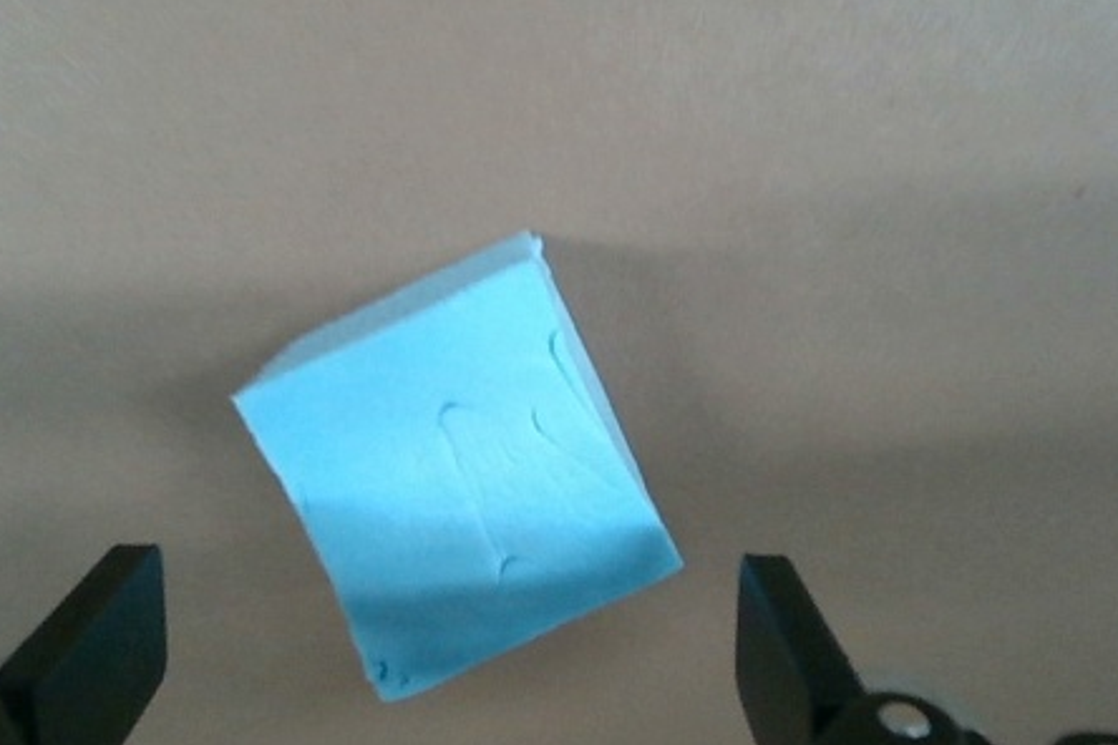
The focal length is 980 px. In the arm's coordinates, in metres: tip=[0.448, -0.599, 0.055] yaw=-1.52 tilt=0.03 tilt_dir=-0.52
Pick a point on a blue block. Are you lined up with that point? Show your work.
Blue block: at (457, 471)
Where the gripper would land: (452, 611)
Gap right in the image ≈ 0.001 m
Gap up in the image ≈ 0.025 m
Image right, in the arm's axes = (cos(yaw), sin(yaw)) = (cos(-1.52), sin(-1.52)) = (0.051, -0.999)
Image up, in the arm's axes = (-sin(yaw), cos(yaw)) = (0.999, 0.051)
Move = gap right × image right + gap up × image up = 0.001 × (0.051, -0.999) + 0.025 × (0.999, 0.051) = (0.025, 0.000) m
Goal = tip + move = (0.448, -0.599) + (0.025, 0.000) = (0.473, -0.599) m
Length of the move = √(0.025² + 0.000²) = 0.025 m
Lined up (within 0.02 m)? 0.025 ≥ 0.02, so no
